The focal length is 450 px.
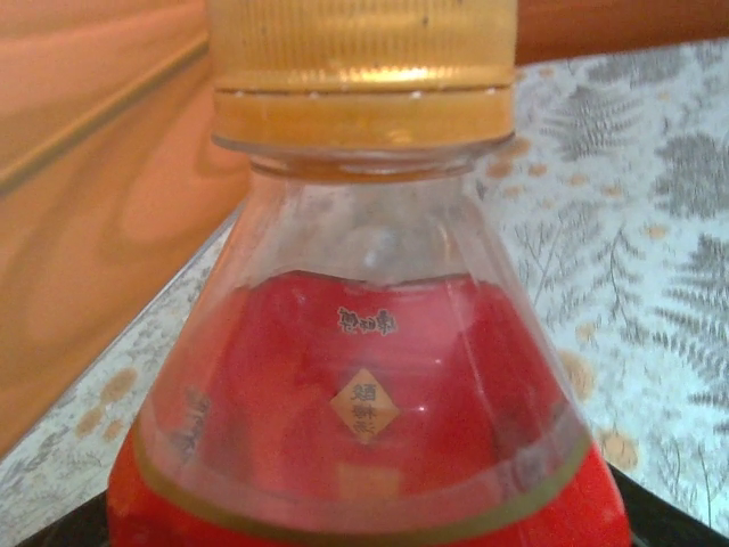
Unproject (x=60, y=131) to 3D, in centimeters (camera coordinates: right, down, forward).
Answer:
(-32.3, -14.9, 46.7)

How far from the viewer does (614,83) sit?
50.6cm

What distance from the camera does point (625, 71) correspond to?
1.696 feet

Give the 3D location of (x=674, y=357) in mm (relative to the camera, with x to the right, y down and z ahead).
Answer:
(190, 52, 270)

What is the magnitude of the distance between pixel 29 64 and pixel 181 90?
166mm

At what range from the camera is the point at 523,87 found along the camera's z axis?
0.577 metres

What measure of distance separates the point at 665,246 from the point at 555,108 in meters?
0.251

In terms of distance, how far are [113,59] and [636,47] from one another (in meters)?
0.642

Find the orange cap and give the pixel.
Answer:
[362, 68]

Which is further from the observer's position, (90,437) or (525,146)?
(525,146)

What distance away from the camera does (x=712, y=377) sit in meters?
0.255

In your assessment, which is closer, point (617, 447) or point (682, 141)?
point (617, 447)

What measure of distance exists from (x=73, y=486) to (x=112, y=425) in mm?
54

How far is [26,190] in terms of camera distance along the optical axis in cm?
45.1

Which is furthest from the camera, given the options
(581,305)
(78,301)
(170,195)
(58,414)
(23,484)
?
(170,195)

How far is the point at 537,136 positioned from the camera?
0.488 meters

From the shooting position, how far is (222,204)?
0.642 meters

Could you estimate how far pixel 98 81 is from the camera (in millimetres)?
488

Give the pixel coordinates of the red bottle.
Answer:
(365, 433)
